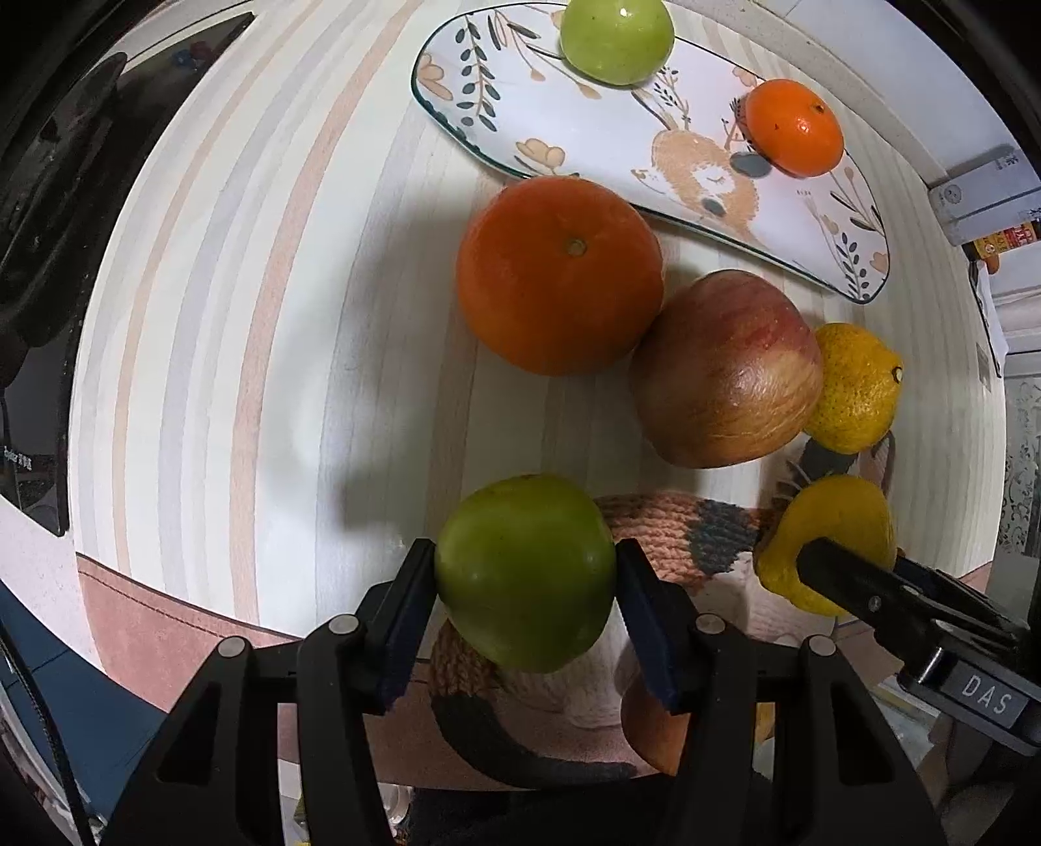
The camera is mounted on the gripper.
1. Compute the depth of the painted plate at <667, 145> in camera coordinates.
The painted plate at <667, 145> appears at a camera distance of 14.4 centimeters.
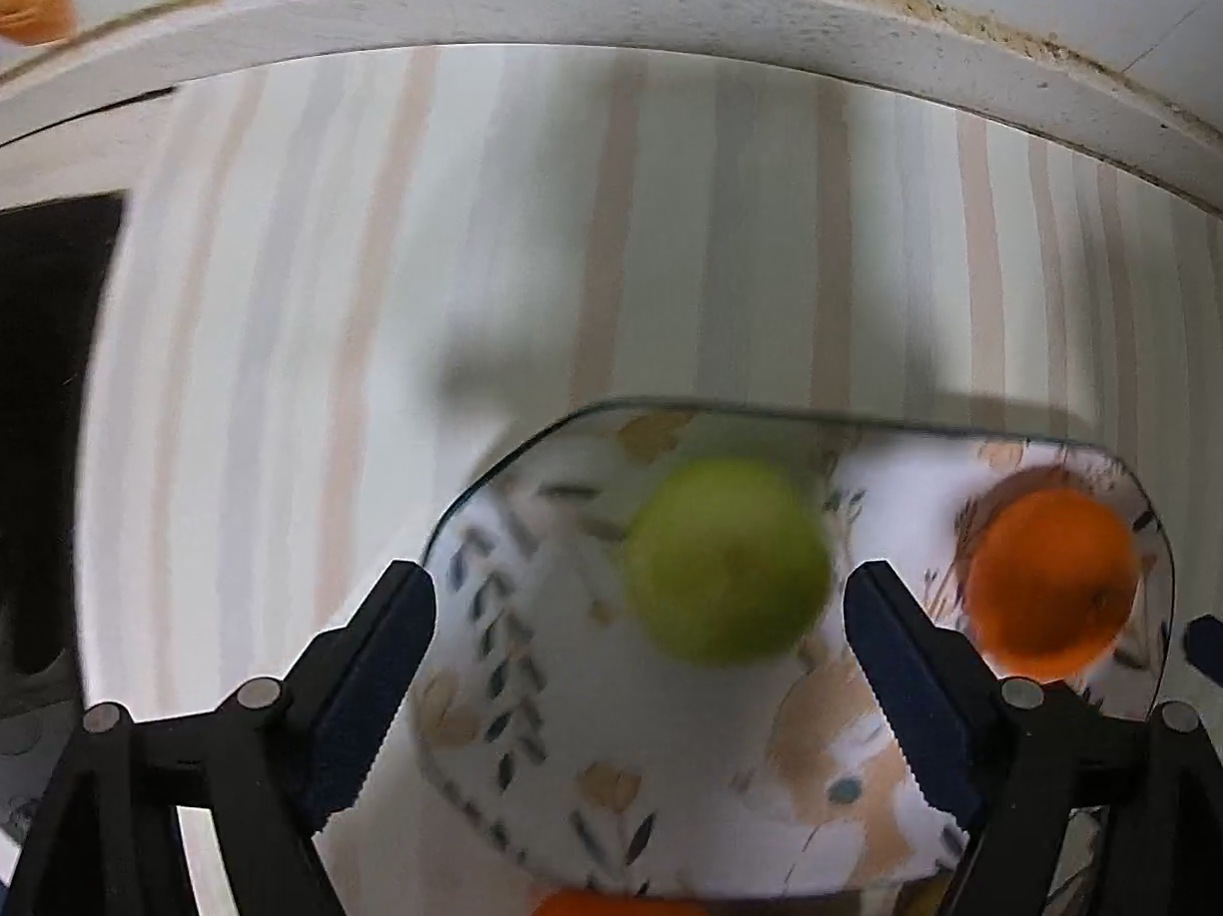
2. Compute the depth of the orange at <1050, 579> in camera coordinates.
The orange at <1050, 579> appears at a camera distance of 14.0 centimeters.
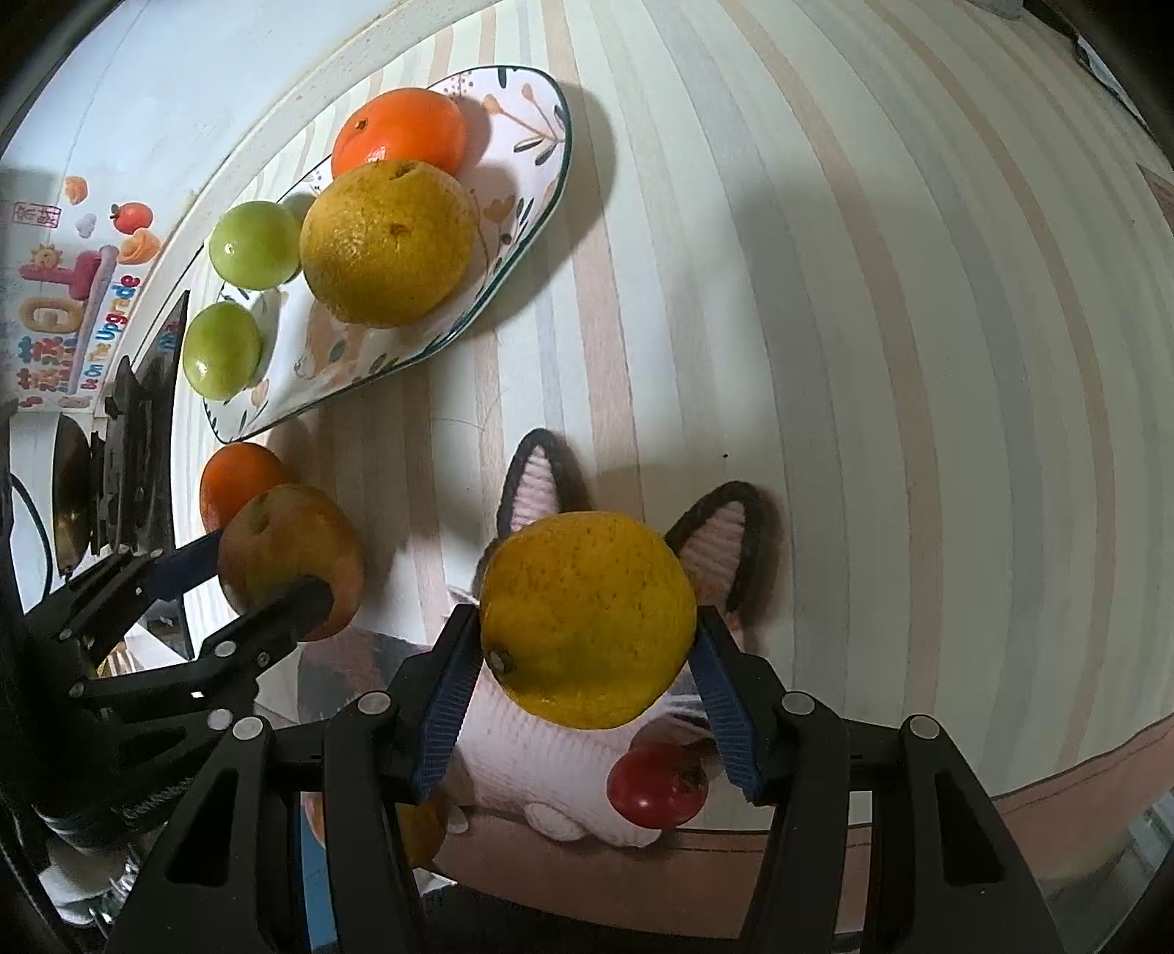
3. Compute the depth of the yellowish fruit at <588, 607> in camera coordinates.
The yellowish fruit at <588, 607> appears at a camera distance of 9.0 centimeters.
